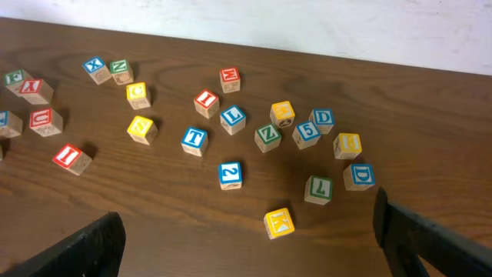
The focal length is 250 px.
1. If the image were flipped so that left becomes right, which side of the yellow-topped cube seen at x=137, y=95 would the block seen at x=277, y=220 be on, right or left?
left
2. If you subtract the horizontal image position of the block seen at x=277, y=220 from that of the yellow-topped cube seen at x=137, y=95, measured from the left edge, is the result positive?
no
